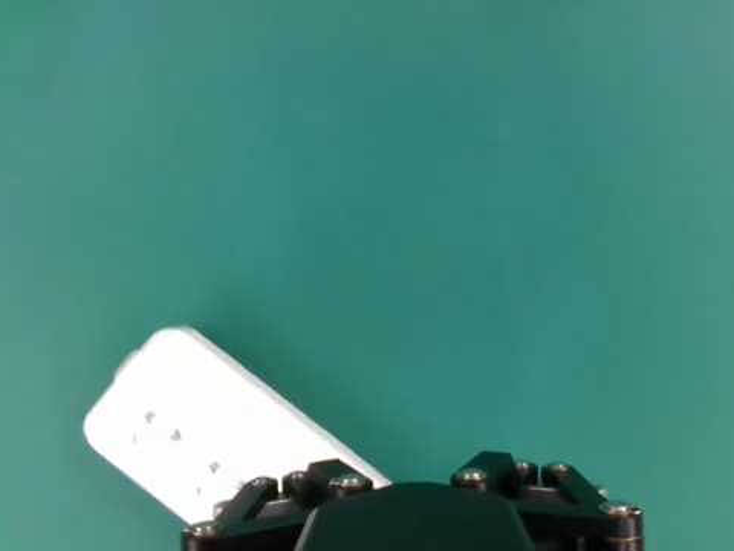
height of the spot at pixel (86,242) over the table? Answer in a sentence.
Its height is 0.0 centimeters.
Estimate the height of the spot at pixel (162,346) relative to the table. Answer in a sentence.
It's 2.4 centimeters up.
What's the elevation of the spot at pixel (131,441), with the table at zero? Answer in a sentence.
Its height is 2.3 centimeters.
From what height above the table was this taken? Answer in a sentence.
The camera is at 38.0 centimeters.
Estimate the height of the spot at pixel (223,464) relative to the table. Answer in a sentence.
It's 2.4 centimeters up.
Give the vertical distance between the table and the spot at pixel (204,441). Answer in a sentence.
Its height is 2.4 centimeters.
